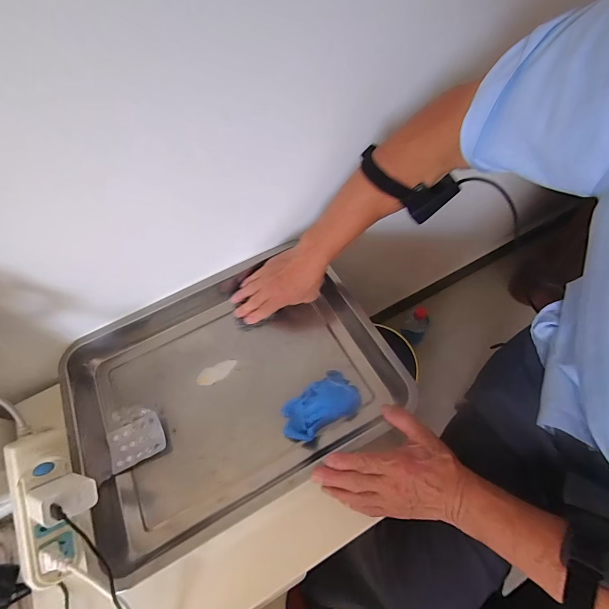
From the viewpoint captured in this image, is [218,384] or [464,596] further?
[218,384]

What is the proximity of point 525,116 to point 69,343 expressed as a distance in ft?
2.11

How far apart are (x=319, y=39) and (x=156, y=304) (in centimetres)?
44.6

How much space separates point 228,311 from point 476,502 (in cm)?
44.2

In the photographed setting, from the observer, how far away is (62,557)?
381 millimetres

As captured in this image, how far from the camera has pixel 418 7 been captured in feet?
1.34

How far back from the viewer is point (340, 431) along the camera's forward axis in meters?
0.49

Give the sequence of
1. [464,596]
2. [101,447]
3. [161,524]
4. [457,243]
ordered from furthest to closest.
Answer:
[457,243]
[101,447]
[161,524]
[464,596]

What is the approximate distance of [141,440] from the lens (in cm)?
49.5

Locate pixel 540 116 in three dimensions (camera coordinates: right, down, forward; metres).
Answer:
(0.174, -0.138, 0.250)

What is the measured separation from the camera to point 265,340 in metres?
0.57

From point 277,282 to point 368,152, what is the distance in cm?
21.9

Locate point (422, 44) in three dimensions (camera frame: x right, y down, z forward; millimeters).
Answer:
(163, -359, 469)

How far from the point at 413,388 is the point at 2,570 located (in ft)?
1.81

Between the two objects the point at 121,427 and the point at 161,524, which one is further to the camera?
the point at 121,427

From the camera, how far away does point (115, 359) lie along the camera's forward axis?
0.56m

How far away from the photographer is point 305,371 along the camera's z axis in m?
0.53

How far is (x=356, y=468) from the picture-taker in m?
0.40

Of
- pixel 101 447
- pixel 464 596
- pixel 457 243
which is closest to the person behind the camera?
pixel 464 596

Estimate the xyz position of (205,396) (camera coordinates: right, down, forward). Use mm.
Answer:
(-153, 142, 527)

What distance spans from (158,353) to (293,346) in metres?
0.22

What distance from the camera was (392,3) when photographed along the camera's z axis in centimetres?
39.4

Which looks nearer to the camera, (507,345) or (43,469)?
(43,469)
